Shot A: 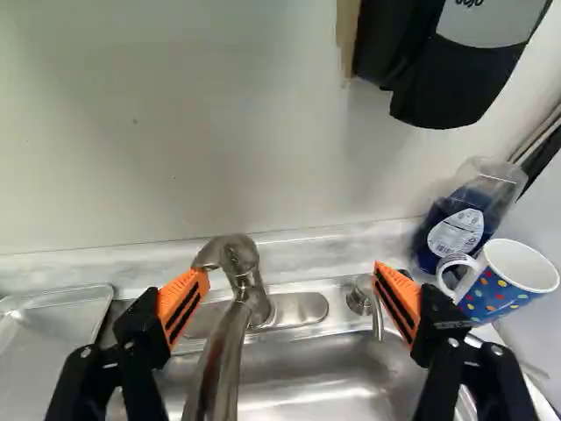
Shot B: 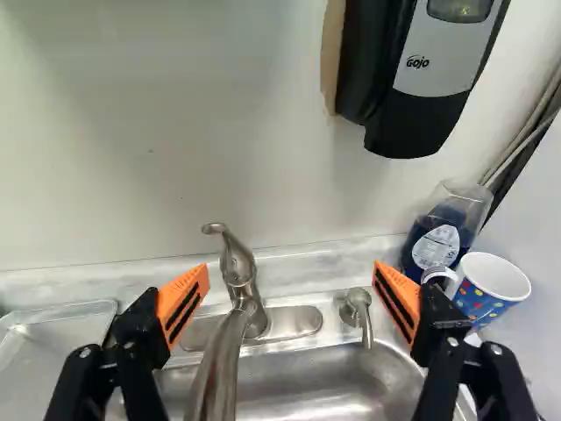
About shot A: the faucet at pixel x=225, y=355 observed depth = 0.155m
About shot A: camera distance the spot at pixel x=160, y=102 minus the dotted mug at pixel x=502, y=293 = -0.046m
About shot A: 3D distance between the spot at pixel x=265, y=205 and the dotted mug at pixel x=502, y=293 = 0.347m
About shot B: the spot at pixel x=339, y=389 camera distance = 0.433m
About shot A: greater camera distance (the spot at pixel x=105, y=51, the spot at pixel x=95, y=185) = the spot at pixel x=95, y=185
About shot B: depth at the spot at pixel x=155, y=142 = 0.268m
